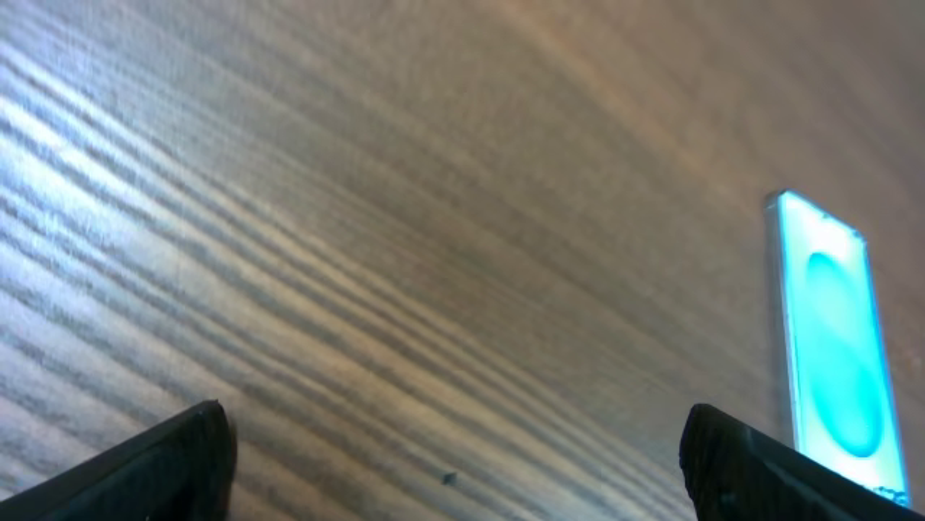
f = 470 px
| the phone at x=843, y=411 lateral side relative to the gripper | right |
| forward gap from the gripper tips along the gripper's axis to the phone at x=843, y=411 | 81 mm |
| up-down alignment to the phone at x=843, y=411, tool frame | down: 74 mm |
